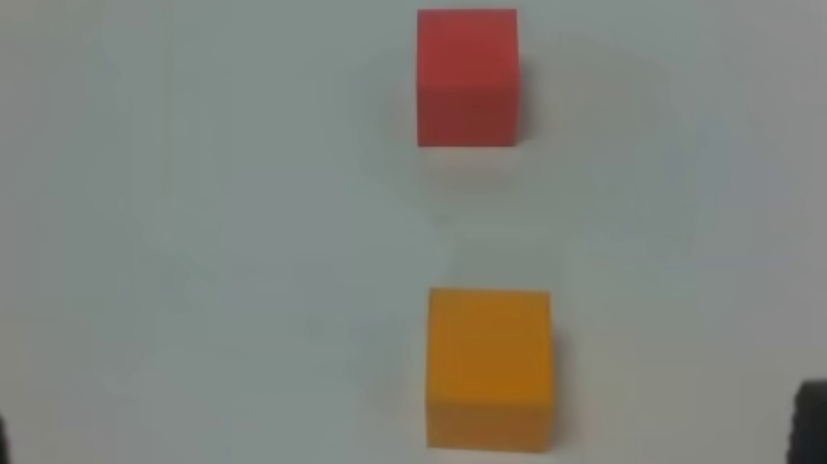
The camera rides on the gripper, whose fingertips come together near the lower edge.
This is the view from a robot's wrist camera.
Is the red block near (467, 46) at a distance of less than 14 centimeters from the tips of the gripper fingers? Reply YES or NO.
NO

